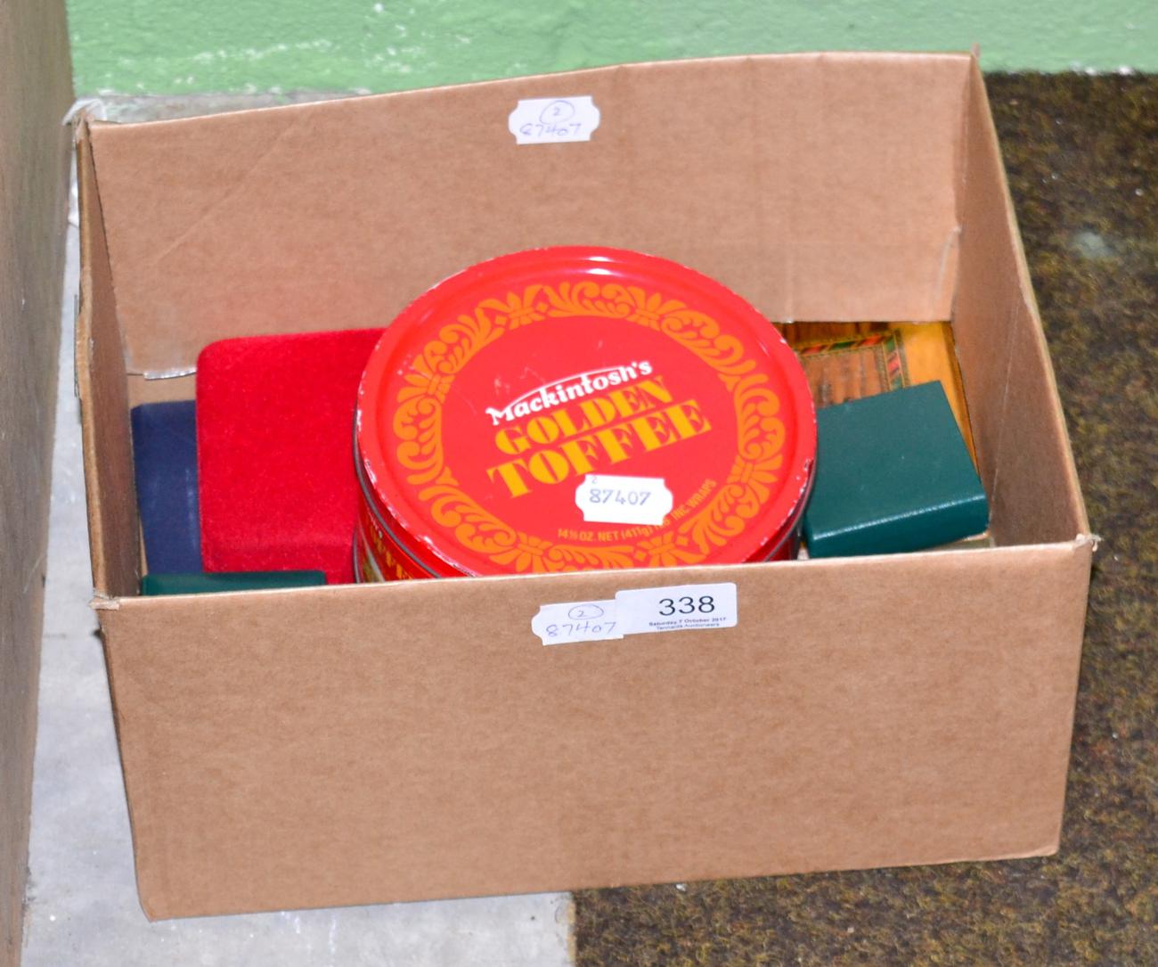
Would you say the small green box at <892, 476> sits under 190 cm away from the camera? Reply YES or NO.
YES
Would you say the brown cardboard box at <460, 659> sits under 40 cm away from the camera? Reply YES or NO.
NO
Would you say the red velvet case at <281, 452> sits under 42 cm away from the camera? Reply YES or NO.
NO
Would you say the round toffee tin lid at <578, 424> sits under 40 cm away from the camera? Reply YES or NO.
NO
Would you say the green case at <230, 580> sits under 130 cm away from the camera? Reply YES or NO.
YES
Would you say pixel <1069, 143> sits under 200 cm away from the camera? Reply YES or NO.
YES
